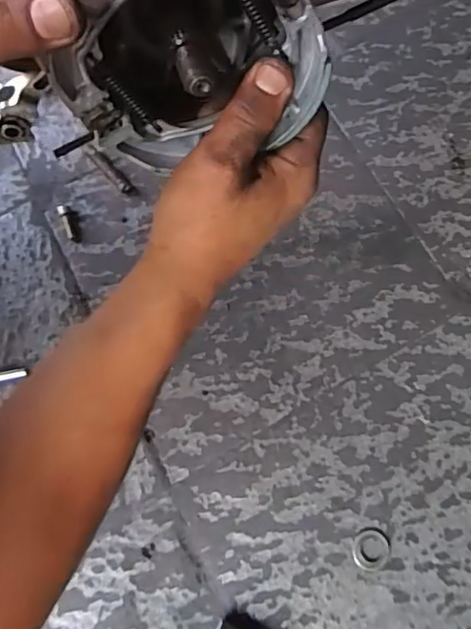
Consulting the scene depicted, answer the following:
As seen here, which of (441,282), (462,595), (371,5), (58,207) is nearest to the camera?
(371,5)

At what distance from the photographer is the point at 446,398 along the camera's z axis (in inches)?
18.75

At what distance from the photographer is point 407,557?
17.86 inches

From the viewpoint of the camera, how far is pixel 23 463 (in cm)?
26.1

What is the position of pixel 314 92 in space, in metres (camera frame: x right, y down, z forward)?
(0.039, -0.111, 0.260)

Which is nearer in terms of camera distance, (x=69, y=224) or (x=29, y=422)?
(x=29, y=422)

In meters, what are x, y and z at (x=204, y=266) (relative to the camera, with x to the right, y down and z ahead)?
(-0.014, -0.026, 0.280)

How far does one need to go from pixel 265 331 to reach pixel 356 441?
12.2 centimetres

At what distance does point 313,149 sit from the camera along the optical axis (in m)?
0.279

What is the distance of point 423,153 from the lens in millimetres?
525

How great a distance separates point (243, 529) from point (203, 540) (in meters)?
0.032

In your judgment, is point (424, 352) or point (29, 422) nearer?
point (29, 422)

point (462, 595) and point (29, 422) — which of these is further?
point (462, 595)

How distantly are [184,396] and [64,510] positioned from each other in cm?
24.0

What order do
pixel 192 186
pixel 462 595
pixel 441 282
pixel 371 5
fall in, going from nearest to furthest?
1. pixel 192 186
2. pixel 371 5
3. pixel 462 595
4. pixel 441 282

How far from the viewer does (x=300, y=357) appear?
0.497 metres

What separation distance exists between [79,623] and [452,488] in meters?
0.307

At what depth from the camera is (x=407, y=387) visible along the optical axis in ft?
1.580

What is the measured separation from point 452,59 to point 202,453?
47.0 cm

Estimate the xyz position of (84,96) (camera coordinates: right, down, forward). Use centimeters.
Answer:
(-6.9, -10.2, 25.5)

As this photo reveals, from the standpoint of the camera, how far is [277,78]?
25.0 centimetres

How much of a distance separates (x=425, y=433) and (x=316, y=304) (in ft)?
0.477

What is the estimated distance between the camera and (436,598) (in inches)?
17.55
